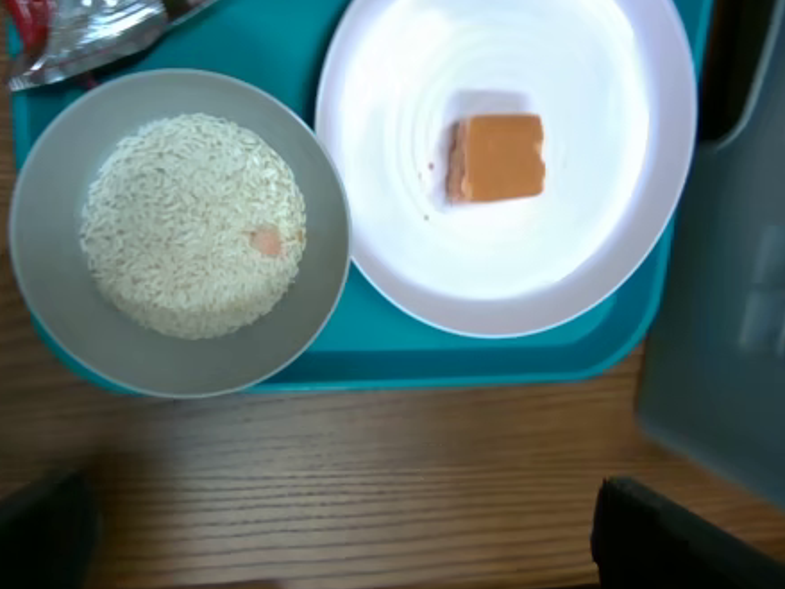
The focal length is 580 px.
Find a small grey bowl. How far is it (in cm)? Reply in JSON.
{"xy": [152, 364], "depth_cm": 23.3}
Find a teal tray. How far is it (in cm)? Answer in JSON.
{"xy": [256, 38], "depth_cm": 24.4}
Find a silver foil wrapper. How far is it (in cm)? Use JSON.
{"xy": [92, 13], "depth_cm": 20.3}
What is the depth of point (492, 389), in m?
0.313
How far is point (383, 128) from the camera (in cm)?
25.8
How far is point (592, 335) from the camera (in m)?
0.310
